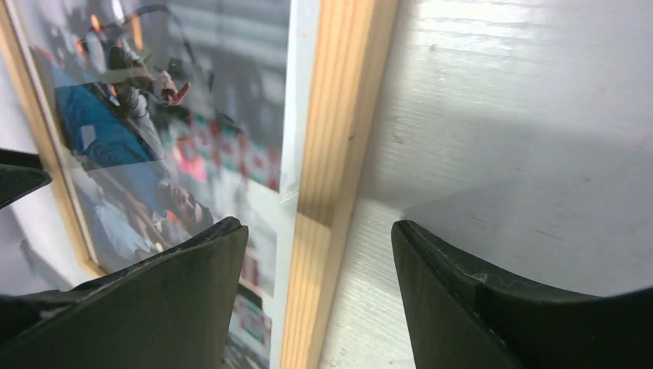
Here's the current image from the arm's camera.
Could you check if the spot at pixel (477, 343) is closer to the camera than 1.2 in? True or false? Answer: False.
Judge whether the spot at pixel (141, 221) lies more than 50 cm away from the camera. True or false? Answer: False.
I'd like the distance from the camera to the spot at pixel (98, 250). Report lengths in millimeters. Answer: Its depth is about 386 mm.
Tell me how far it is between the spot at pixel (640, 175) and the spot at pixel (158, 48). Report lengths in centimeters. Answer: 22.5 cm
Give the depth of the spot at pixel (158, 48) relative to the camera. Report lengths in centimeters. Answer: The camera is 19.2 cm from the spot at pixel (158, 48).
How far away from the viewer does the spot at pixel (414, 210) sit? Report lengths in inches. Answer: I'd estimate 5.7 in.
